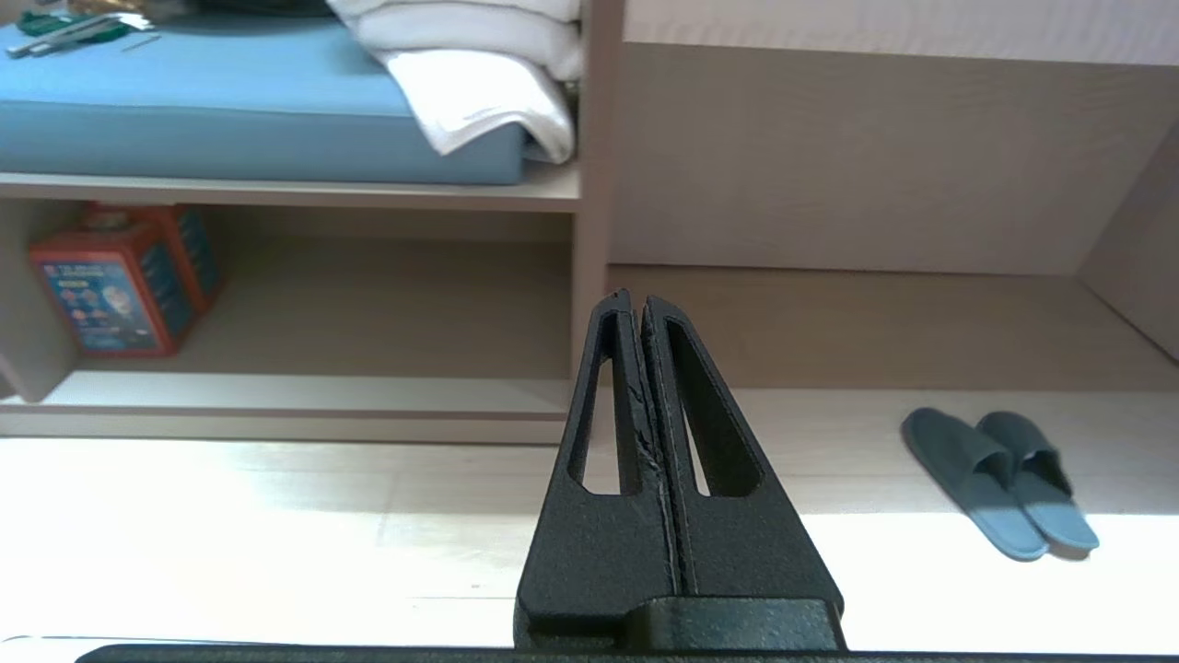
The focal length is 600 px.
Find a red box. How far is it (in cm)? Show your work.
Position in the image: (108, 268)
Endpoints: (90, 229), (142, 355)
Apparent size = sqrt((142 - 90)^2 + (355 - 229)^2) = 136 px
Physical size ≈ 19.9 cm
Depth = focal length * physical size / apparent size = 600 * 19.9 / 136 = 87.8 cm
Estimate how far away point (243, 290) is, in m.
1.075
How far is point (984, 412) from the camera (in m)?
1.042
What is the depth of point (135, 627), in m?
0.678
